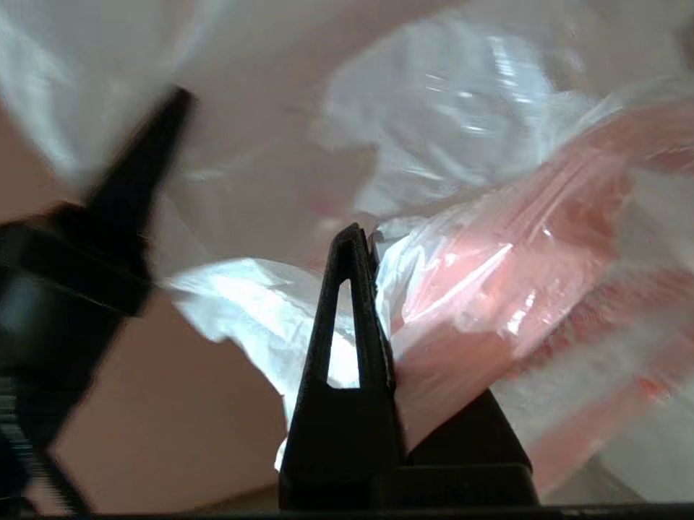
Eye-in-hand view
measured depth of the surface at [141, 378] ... 0.599 m
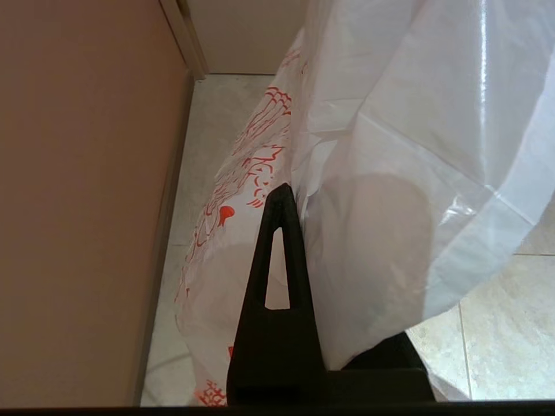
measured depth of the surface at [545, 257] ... 0.749 m
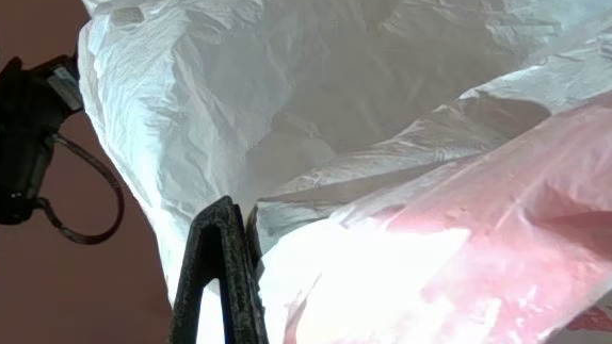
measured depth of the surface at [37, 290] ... 0.891 m
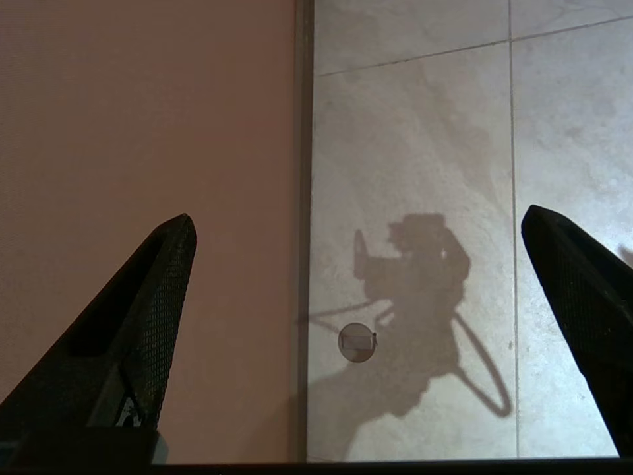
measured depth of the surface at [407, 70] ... 0.670 m
